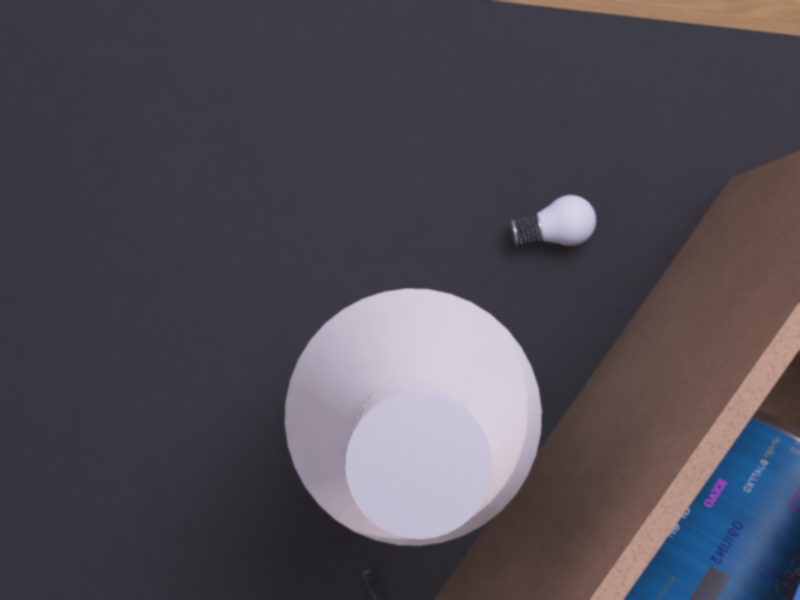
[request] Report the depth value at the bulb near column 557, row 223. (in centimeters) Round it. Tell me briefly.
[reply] Estimated at 54 centimetres.
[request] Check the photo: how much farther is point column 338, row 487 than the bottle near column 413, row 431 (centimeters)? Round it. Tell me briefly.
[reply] It's 9 centimetres farther away.
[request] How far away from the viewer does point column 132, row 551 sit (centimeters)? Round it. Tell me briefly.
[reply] Roughly 56 centimetres from the viewpoint.
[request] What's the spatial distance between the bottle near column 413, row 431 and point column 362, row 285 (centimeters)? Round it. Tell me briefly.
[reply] Somewhere around 30 centimetres.
